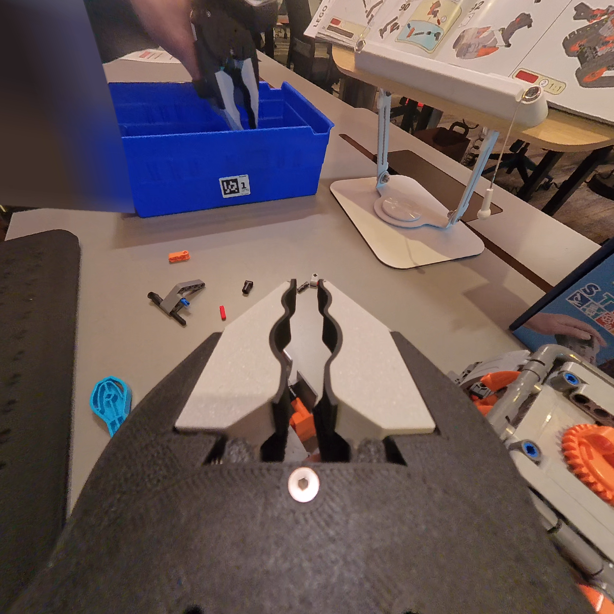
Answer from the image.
> Kindly provide the distance between the point at (98, 426) and the point at (226, 376). [inches]
7.8
> What's the depth of the point at (226, 376) in this frame? [inches]
3.0
> Along the camera's optical axis, how much farther is the point at (585, 83) than the point at (580, 569)? [inches]
4.5
